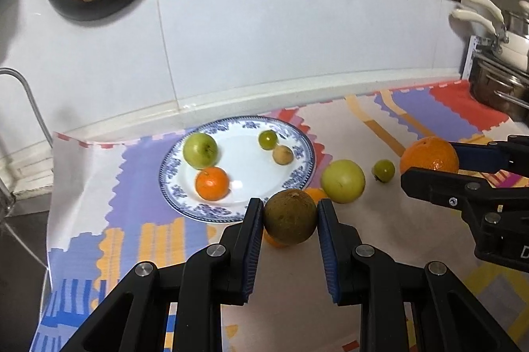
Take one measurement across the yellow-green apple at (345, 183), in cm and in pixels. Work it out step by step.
Real span ≈ 5.0 cm
Edge pixels: (327, 165), (359, 197)
Apparent span = √((359 - 327)² + (197 - 165)²) = 45 px
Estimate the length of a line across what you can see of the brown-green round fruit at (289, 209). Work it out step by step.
Real span ≈ 2.8 cm
Edge pixels: (287, 189), (293, 245)
Apparent span = √((293 - 287)² + (245 - 189)²) = 56 px
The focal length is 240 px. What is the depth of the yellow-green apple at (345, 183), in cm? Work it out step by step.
Depth = focal length × real span / apparent span = 240 × 5.0 / 45 = 26.7 cm
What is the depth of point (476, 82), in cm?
49.6
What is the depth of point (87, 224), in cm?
23.4
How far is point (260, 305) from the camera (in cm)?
17.9
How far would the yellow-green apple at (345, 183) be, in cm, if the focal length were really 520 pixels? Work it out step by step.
Depth = focal length × real span / apparent span = 520 × 5.0 / 45 = 57.8 cm
